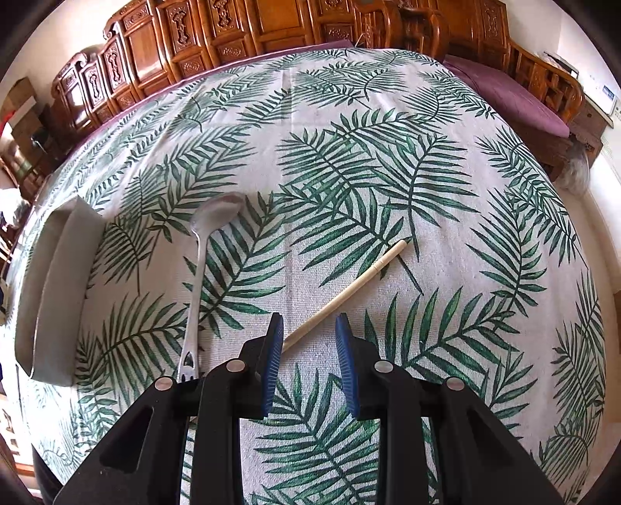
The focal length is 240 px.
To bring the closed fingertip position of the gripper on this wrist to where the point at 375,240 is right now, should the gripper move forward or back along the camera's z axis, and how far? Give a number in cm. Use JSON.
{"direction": "forward", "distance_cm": 2.0}

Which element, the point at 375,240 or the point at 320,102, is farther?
the point at 320,102

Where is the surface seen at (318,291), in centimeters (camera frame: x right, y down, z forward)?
(0.5, 1.7, 14.0)

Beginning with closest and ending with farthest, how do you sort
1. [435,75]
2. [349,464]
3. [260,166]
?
[349,464] → [260,166] → [435,75]

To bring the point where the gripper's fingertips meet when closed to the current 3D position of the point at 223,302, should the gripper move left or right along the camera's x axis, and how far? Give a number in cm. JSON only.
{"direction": "left", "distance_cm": 5.6}

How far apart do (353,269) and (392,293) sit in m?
0.028

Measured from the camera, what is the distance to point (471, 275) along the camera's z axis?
0.424 ft

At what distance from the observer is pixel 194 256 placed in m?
0.163

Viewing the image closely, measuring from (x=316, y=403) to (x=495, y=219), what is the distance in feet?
0.598

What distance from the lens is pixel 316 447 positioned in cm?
10.0

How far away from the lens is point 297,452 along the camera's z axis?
100 millimetres

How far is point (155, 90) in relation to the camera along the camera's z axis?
820 mm

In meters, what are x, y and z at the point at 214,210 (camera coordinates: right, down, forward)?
(-0.076, -0.041, 0.179)

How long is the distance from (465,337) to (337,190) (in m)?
0.134

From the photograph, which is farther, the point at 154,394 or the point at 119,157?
the point at 119,157

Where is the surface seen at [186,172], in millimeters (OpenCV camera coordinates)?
(-125, -92, 210)

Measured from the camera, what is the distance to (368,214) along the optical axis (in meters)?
0.159

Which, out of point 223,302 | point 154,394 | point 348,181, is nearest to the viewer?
point 154,394

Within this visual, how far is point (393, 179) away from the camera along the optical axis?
171 millimetres

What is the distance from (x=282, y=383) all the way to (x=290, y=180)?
0.147 metres

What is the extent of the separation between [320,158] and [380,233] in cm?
8.8

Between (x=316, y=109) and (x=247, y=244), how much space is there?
0.182 metres

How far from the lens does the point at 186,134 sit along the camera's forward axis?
0.832 ft

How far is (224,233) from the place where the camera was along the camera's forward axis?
16.8 centimetres

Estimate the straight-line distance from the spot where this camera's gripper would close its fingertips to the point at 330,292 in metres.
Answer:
0.024

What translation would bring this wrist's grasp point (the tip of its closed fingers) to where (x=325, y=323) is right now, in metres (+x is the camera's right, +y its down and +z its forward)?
(0.008, -0.003, 0.002)

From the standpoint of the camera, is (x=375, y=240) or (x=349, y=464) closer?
(x=349, y=464)
